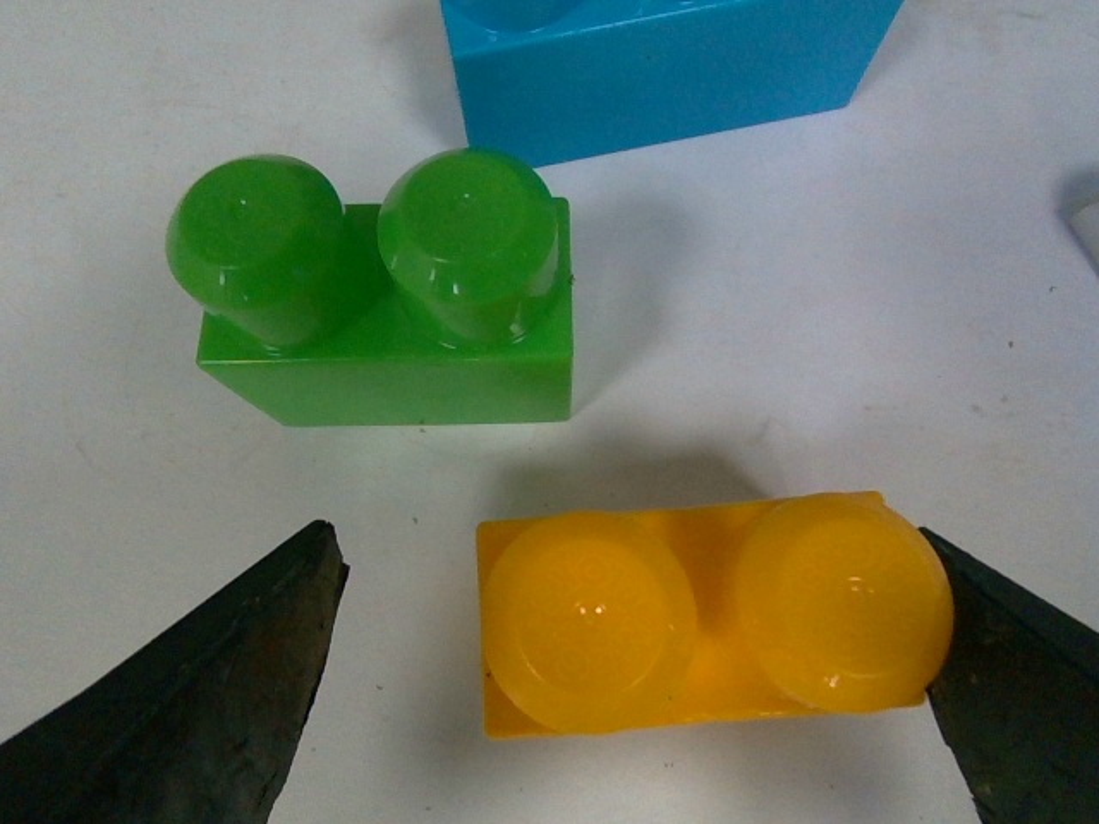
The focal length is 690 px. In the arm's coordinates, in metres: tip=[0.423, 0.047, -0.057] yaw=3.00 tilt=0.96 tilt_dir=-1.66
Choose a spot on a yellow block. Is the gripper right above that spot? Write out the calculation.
Yellow block: at (713, 608)
Where the gripper would land: (616, 546)
Error right in the picture: about 0.012 m
Error up in the picture: about -0.009 m
Picture right, in the arm's axes = (cos(yaw), sin(yaw)) = (cos(3.00), sin(3.00)) = (-0.990, 0.141)
Picture up, in the arm's axes = (-sin(yaw), cos(yaw)) = (-0.141, -0.990)
Move = error right * picture right + error up * picture up = 0.012 * (-0.990, 0.141) + (-0.009) * (-0.141, -0.990) = (-0.011, 0.011) m
Goal = tip + move = (0.423, 0.047) + (-0.011, 0.011) = (0.412, 0.058) m
Length of the move = sqrt((-0.011)^2 + 0.011^2) = 0.016 m
Lined up (within 0.02 m)? 0.016 < 0.02, so yes
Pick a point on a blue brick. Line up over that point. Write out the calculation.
Blue brick: at (670, 59)
Where the gripper would land: (616, 546)
Error right in the picture: about 0.014 m
Error up in the picture: about 0.102 m
Picture right, in the arm's axes = (cos(yaw), sin(yaw)) = (cos(3.00), sin(3.00)) = (-0.990, 0.141)
Picture up, in the arm's axes = (-sin(yaw), cos(yaw)) = (-0.141, -0.990)
Move = error right * picture right + error up * picture up = 0.014 * (-0.990, 0.141) + 0.102 * (-0.141, -0.990) = (-0.028, -0.099) m
Goal = tip + move = (0.423, 0.047) + (-0.028, -0.099) = (0.395, -0.052) m
Length of the move = sqrt((-0.028)^2 + (-0.099)^2) = 0.103 m
Lined up to begin with (within 0.02 m)? 0.103 >= 0.02, so no
